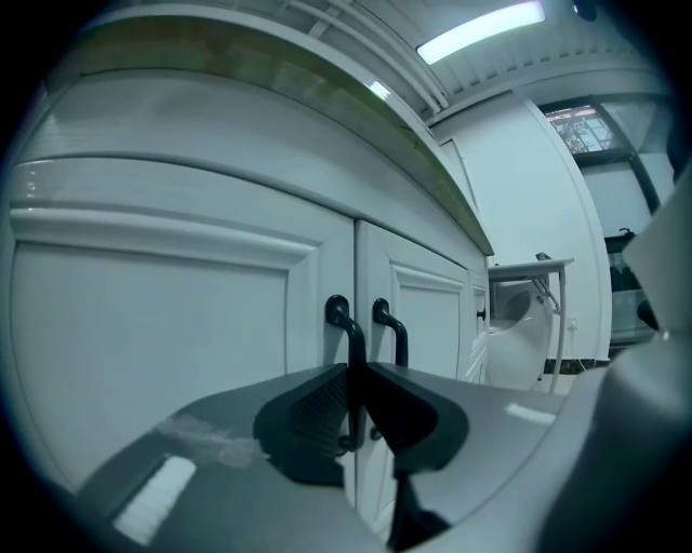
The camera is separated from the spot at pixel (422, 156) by 14.5 centimeters.
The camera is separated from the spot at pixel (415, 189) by 17.8 centimeters.
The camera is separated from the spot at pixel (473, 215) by 25.9 centimeters.
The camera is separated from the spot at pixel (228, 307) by 7.9 centimeters.
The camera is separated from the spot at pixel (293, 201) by 10.2 centimeters.
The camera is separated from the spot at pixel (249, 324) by 8.5 centimeters.
